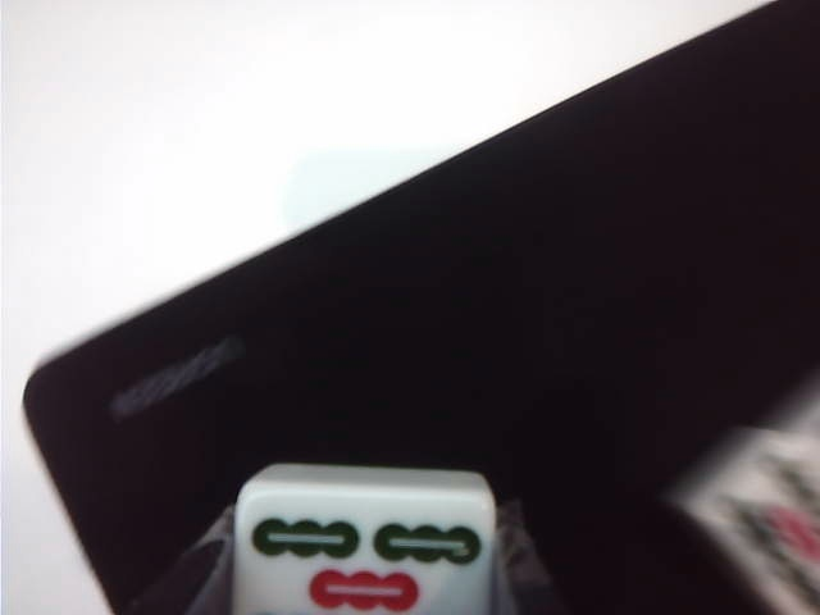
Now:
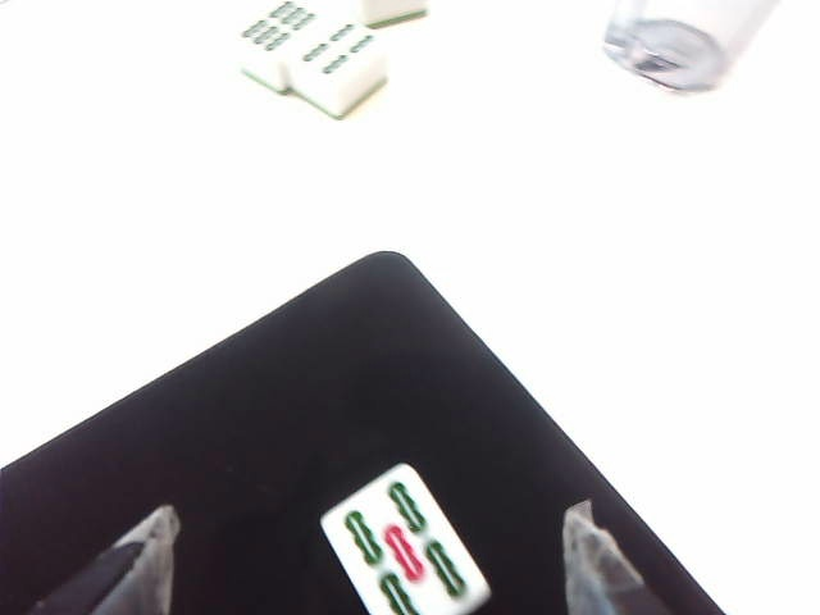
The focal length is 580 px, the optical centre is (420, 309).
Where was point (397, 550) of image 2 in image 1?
out of view
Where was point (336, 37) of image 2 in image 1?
out of view
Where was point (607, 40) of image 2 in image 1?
out of view
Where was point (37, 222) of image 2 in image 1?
out of view
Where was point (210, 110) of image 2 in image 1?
out of view
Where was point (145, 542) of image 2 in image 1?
on the gripper
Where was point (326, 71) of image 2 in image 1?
out of view
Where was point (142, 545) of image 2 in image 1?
on the gripper
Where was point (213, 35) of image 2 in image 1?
out of view
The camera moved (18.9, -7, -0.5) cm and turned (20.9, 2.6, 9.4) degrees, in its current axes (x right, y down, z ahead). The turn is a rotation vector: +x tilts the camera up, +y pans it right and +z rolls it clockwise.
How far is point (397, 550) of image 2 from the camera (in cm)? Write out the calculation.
Match in image 1: out of view, so can't triangulate
Depth by eye ~ 17.7 cm
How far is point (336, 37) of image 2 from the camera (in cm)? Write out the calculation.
Match in image 1: out of view, so can't triangulate
Depth by eye ~ 29.8 cm
